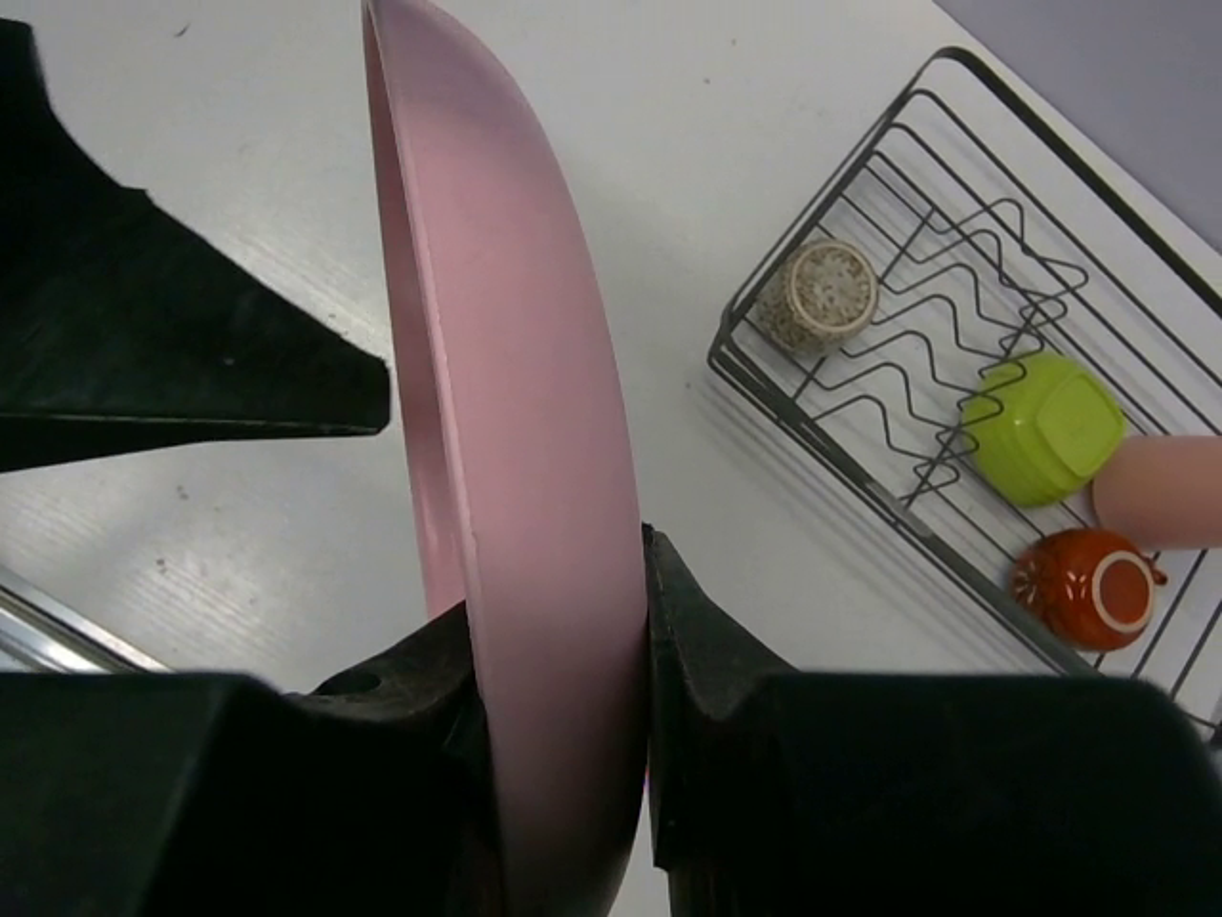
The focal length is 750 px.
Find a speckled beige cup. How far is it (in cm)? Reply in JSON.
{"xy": [831, 287], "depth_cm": 47.5}
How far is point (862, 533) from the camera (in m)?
0.530
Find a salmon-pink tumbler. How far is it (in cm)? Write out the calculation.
Position in the image: (1165, 488)
Edge pixels: (1156, 436), (1156, 551)
Size in the image = 551 - 436 = 115 px
Physical size ~ 8.1 cm
Depth = focal length * physical size / size in the image = 750 * 8.1 / 115 = 52.8 cm
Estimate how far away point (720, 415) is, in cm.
51.4
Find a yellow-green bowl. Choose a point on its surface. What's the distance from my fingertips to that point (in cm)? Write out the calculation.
Where the fingertips would meet: pixel (598, 548), depth ~ 14.9 cm
Yellow-green bowl: pixel (1041, 426), depth ~ 49.1 cm
Forward = object depth - fingertip depth = 49.1 - 14.9 = 34.2 cm
Right of the fingertips ~ 27.9 cm
Down from the fingertips ~ -3.7 cm
Total distance = sqrt(forward**2 + right**2 + down**2) = sqrt(34.2**2 + 27.9**2 + (-3.7)**2) = 44.3 cm
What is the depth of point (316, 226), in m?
0.465
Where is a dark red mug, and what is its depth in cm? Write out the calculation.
Position in the image: (1089, 583)
Edge pixels: (1050, 628), (1128, 541)
Size in the image = sqrt((1128 - 1050)**2 + (628 - 541)**2) = 117 px
Physical size ~ 7.5 cm
Depth = focal length * physical size / size in the image = 750 * 7.5 / 117 = 48.1 cm
